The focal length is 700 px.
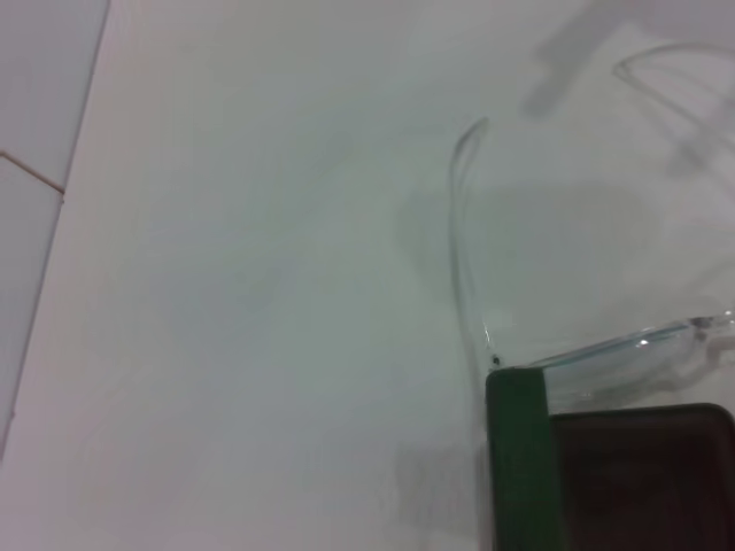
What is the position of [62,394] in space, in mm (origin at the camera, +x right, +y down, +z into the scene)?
(-159, 62, 377)

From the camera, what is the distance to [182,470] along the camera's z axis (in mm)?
327

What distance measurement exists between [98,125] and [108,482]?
23.1 centimetres

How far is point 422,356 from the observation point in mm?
298

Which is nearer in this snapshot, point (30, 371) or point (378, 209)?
point (378, 209)

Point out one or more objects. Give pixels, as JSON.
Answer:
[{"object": "case", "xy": [521, 458]}, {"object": "clear glasses", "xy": [465, 251]}]

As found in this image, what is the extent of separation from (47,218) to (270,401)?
0.663 feet

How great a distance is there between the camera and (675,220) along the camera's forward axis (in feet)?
0.902

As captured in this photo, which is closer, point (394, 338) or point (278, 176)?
point (394, 338)

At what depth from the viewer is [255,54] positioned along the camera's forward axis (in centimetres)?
41.8

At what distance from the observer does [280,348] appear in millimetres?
330

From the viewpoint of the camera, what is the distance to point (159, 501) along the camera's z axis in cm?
32.6

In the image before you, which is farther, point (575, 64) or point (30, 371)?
point (30, 371)

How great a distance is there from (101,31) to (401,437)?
1.207 feet

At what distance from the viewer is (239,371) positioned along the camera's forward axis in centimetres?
33.5

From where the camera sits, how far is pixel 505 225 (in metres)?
0.305

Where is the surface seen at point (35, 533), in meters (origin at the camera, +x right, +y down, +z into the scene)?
(-0.160, 0.126, 0.349)

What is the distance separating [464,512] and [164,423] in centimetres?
15.5
